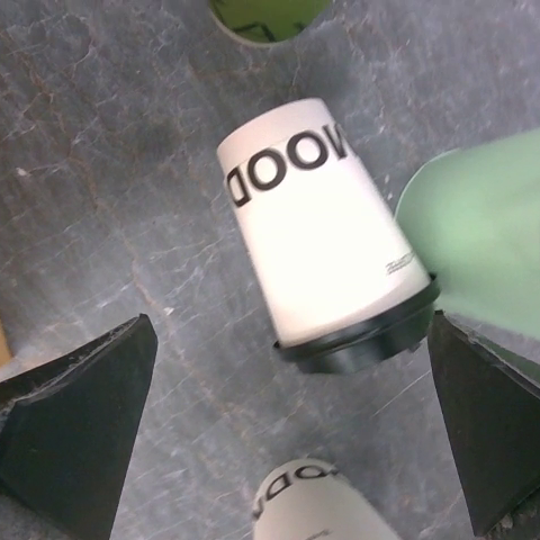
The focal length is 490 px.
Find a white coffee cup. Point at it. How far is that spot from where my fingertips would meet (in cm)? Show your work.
Where the fingertips would meet: pixel (290, 326), depth ≈ 15.0 cm
White coffee cup: pixel (339, 269), depth ≈ 21.2 cm
Forward = object depth - fingertip depth = 21.2 - 15.0 = 6.2 cm
Right of the fingertips ≈ 2.1 cm
Down from the fingertips ≈ -1.8 cm
Total distance = √(forward² + right² + down²) = √(6.2² + 2.1² + (-1.8)²) = 6.8 cm
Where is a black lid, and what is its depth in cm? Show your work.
Location: (359, 345)
Edges: (297, 364), (433, 310)
Size in pixels = √((433 - 297)² + (364 - 310)²) = 146 px
True size ≈ 6.6 cm
Distance = focal length × true size / size in pixels = 490 × 6.6 / 146 = 22.2 cm
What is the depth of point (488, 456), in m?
0.104
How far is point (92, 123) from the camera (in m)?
0.261
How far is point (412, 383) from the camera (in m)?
0.315
